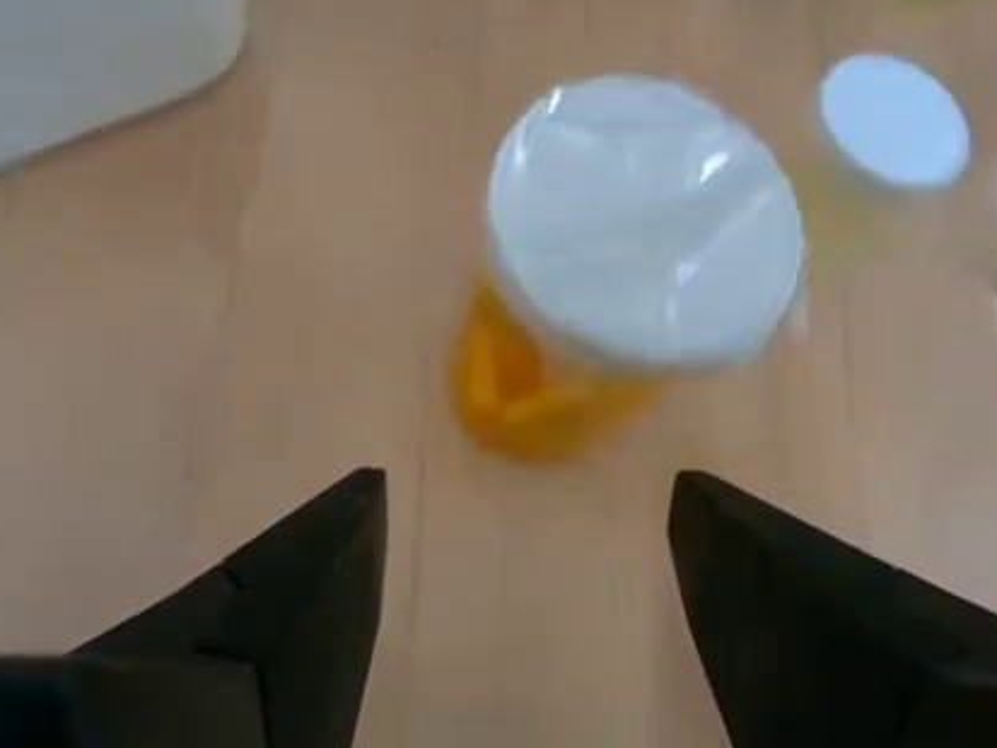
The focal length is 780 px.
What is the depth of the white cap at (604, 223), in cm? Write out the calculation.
True span ≈ 4.3 cm
Opposite edges: (491, 223), (800, 223)
Span in the image = 800 - 491 = 309 px
Depth = focal length · true span / span in the image = 780 · 4.3 / 309 = 10.9 cm
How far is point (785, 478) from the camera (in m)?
0.169
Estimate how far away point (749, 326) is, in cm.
10.4
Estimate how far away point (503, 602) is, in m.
0.151
